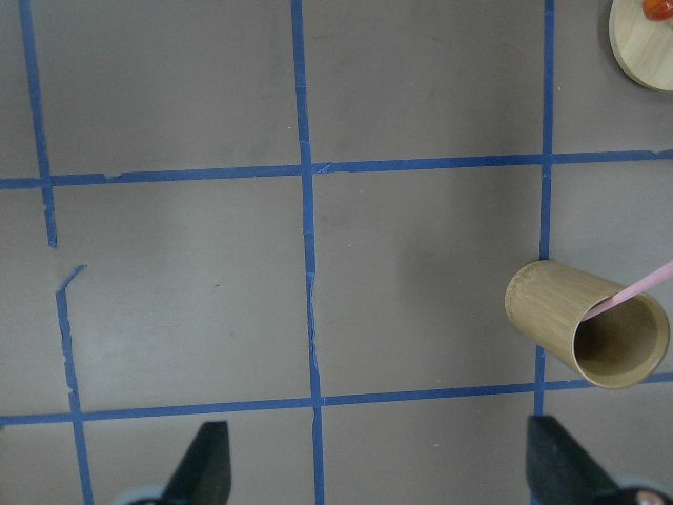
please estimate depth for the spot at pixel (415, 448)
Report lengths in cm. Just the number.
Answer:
52.6
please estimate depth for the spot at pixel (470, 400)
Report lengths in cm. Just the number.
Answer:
52.0
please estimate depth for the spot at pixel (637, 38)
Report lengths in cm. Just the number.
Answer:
45.7
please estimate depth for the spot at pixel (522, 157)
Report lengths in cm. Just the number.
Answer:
48.1
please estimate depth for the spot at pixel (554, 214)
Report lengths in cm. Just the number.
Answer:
49.2
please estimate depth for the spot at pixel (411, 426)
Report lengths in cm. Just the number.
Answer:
52.1
